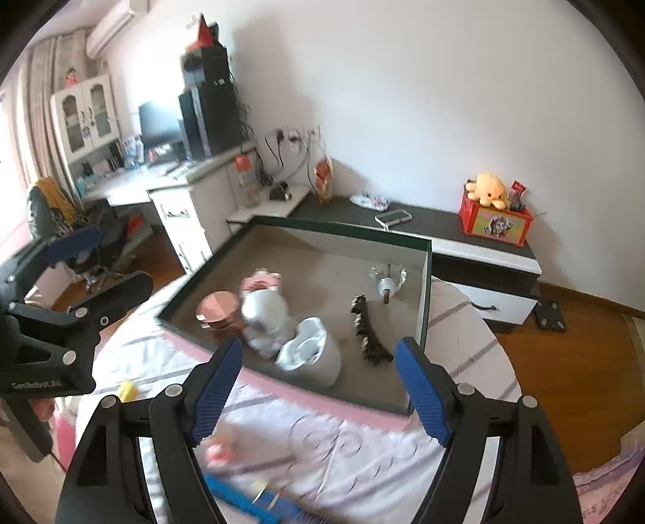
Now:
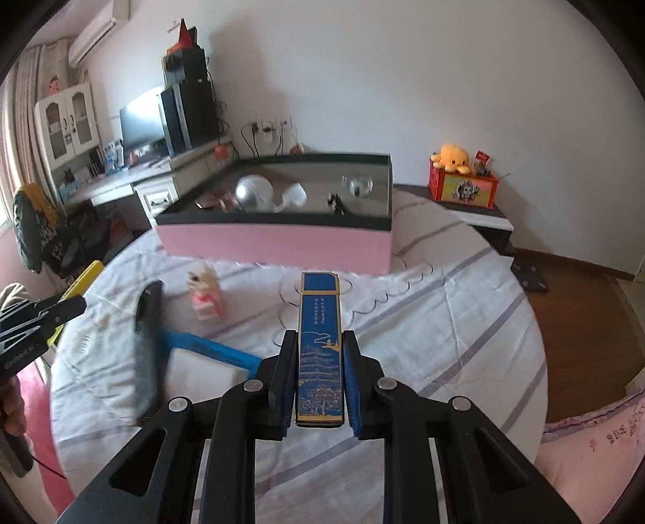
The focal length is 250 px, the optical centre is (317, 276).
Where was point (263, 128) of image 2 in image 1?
[289, 137]
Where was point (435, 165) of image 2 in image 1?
[470, 196]
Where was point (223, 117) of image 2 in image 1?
[247, 121]
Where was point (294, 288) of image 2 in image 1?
[304, 441]
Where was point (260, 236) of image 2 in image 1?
[270, 386]
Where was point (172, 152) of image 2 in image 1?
[190, 159]
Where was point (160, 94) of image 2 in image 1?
[178, 97]
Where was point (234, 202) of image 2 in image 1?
[242, 317]
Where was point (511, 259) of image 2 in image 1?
[534, 302]
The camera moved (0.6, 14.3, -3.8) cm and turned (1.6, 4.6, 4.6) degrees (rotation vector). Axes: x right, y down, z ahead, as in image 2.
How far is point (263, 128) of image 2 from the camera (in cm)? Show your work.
Same point in image 1: (289, 137)
Lens distortion: too large to triangulate
Depth by eye ≈ 115.8 cm
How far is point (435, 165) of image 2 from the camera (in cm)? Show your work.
Same point in image 1: (470, 196)
Lens distortion: too large to triangulate
Depth by eye ≈ 95.1 cm
